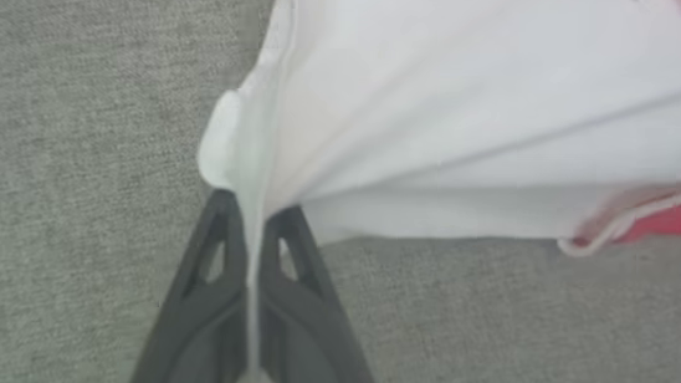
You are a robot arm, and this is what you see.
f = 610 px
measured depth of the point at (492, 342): 16 centimetres
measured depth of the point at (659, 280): 17 centimetres
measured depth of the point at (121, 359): 14 centimetres
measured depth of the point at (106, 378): 14 centimetres
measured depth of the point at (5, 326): 14 centimetres
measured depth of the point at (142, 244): 14 centimetres
